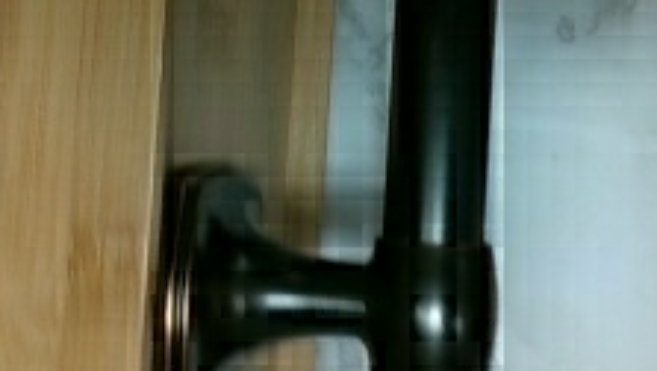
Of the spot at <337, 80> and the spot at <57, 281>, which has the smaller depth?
The spot at <57, 281>

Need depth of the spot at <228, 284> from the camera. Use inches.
7.2 inches

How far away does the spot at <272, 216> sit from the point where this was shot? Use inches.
9.5 inches

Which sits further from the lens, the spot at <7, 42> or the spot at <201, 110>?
The spot at <201, 110>

